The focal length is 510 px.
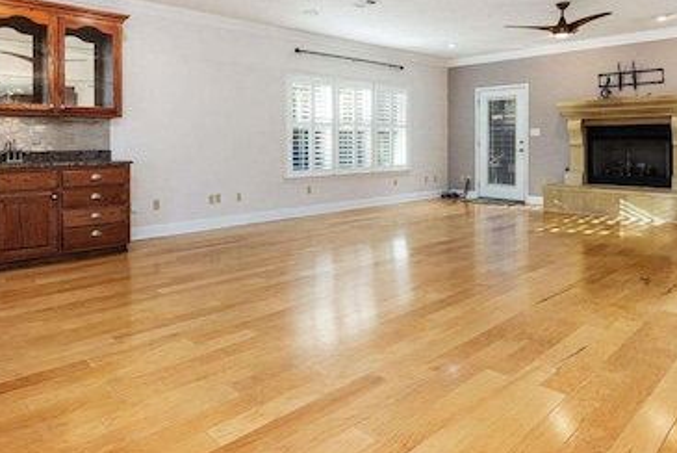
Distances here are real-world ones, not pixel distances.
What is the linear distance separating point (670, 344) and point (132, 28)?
5.72 m

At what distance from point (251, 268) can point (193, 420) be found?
8.02ft

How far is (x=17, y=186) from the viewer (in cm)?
443

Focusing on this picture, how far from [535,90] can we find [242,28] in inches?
195

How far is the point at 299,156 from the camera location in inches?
297

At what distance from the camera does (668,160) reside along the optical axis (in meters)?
7.21

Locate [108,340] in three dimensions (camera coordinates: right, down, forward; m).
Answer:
(-1.26, 0.61, 2.90)

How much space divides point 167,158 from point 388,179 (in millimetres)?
4079

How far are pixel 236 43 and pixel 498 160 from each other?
5.16 meters

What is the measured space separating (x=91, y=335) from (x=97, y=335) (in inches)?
1.2

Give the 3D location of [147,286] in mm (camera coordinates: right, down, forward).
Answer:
(-1445, 436, 3957)

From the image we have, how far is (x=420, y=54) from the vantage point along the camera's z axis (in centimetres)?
897

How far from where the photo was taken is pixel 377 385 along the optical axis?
2.37 m

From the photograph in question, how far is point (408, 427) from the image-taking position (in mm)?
2034

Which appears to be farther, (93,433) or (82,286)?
(82,286)

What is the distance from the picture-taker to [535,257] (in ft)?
15.8

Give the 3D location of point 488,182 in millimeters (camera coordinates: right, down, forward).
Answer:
(2779, -843, 9443)

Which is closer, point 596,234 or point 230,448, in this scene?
point 230,448

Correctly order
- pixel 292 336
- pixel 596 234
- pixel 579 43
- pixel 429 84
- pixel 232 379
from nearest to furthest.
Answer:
1. pixel 232 379
2. pixel 292 336
3. pixel 596 234
4. pixel 579 43
5. pixel 429 84

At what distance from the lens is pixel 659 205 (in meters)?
6.82

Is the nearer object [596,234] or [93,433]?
[93,433]

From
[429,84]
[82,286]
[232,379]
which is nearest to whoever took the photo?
[232,379]

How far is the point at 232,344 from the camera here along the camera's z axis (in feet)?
9.34
